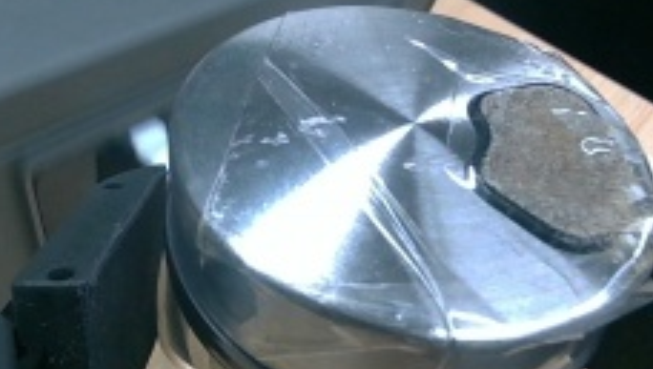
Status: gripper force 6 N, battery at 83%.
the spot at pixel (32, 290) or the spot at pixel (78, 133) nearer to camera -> spot at pixel (32, 290)
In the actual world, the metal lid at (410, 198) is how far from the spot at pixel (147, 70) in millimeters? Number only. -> 160
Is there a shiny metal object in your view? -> Yes, there is a shiny metal object in view.
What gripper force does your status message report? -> The reported gripper force is 6 N.
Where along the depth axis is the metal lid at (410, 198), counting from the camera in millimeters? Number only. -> 68
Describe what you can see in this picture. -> A round, shiny silver object with clear plastic film and a rough brownish patch on top sits on a wooden-looking surface, with a black block-like part at the left.
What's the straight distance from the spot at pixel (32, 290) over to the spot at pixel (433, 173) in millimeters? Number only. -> 46
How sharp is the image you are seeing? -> Somewhat blurry and low resolution.
